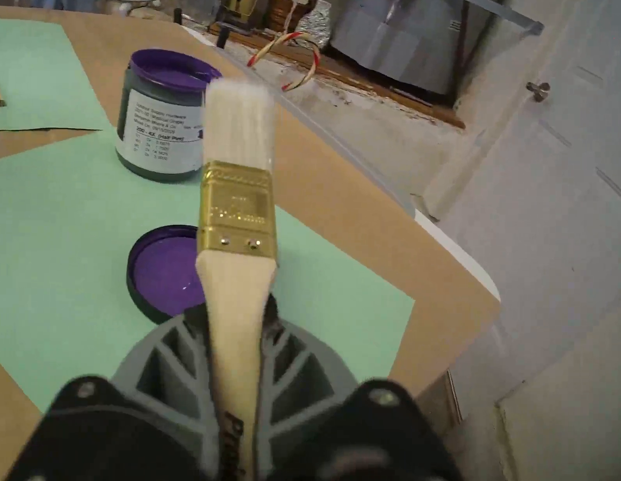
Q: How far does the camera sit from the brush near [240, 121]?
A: roughly 15.0 centimetres
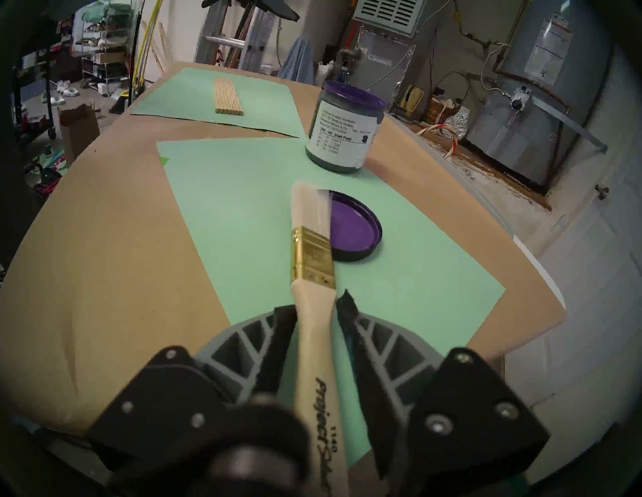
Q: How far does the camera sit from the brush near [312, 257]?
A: roughly 13.9 centimetres
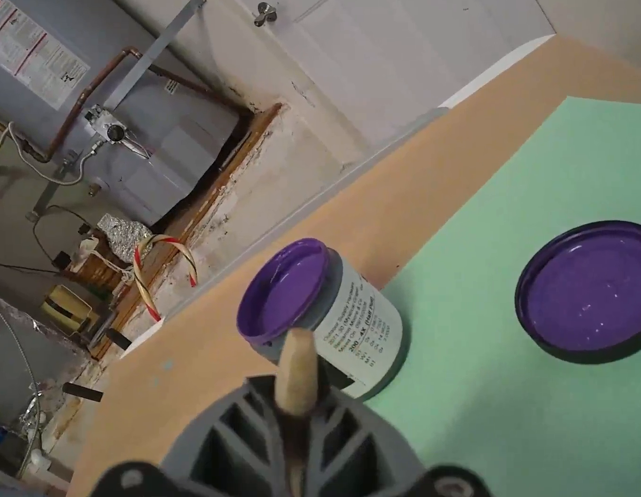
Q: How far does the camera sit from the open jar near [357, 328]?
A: roughly 24.3 centimetres
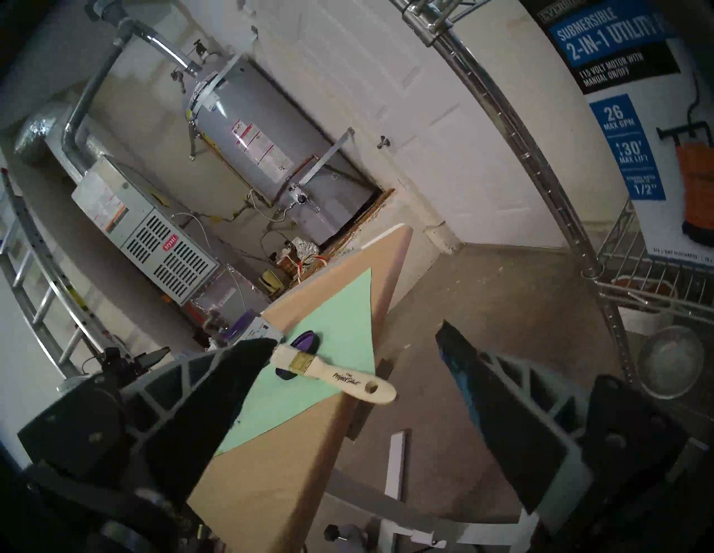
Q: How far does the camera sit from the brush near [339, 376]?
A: roughly 23.8 centimetres
